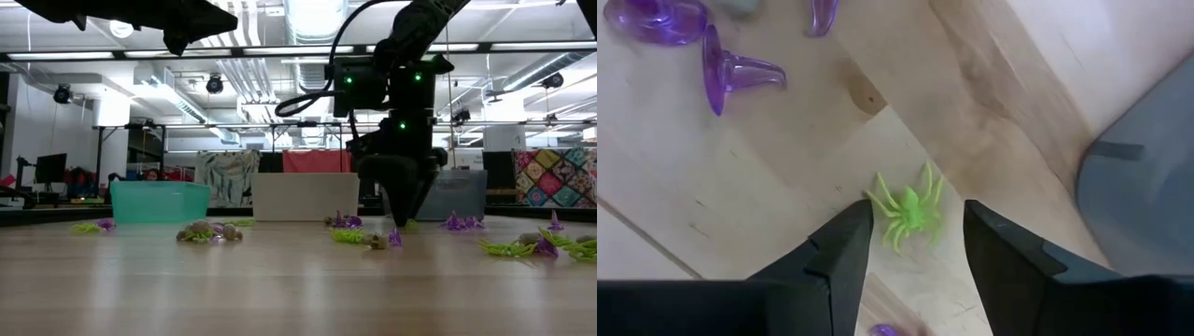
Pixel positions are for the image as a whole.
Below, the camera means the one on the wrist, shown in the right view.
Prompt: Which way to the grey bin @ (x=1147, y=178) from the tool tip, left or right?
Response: Right.

